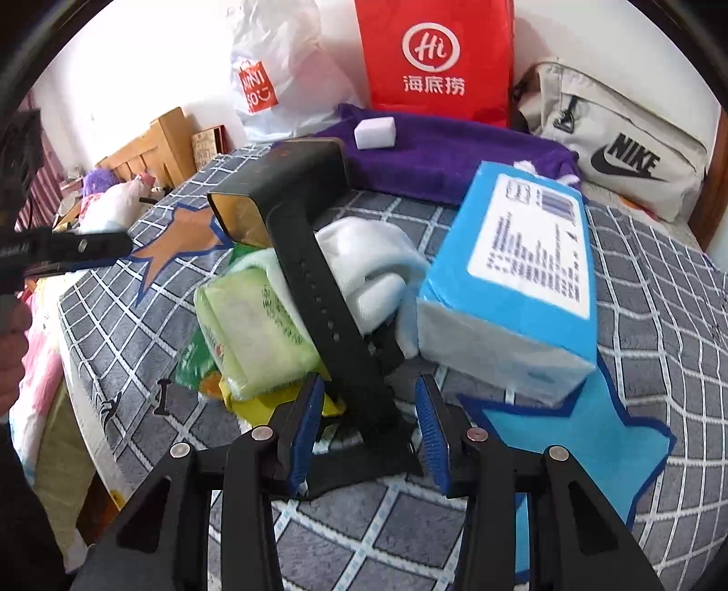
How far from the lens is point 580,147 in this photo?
0.26m

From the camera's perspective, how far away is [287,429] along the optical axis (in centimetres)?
7.5

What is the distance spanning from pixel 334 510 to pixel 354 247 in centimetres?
13.2

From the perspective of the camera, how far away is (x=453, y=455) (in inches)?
2.54

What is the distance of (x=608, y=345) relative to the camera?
0.468 ft

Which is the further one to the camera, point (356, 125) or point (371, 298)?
point (356, 125)

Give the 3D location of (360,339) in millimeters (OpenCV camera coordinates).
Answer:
(-4, 13, 120)

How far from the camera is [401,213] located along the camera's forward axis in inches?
9.66

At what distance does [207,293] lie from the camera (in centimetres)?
10.6

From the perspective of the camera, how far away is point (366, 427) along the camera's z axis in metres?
0.12

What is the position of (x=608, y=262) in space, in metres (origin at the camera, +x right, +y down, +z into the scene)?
(0.221, -0.044, 0.187)

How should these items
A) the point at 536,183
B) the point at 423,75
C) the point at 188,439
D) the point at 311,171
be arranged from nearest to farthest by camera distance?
the point at 188,439 < the point at 536,183 < the point at 311,171 < the point at 423,75

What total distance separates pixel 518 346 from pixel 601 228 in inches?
9.34

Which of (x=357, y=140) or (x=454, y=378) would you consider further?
(x=357, y=140)

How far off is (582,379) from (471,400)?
0.06 meters

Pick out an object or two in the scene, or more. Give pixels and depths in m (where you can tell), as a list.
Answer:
- checked blanket (660, 291)
- light blue star (583, 441): 0.109 m
- pale green wipes pack (255, 323): 0.111 m
- blue tissue pack (523, 273): 0.116 m
- black perforated strap (314, 282): 0.122 m

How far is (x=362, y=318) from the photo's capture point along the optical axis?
127 millimetres

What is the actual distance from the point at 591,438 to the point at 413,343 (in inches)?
4.83
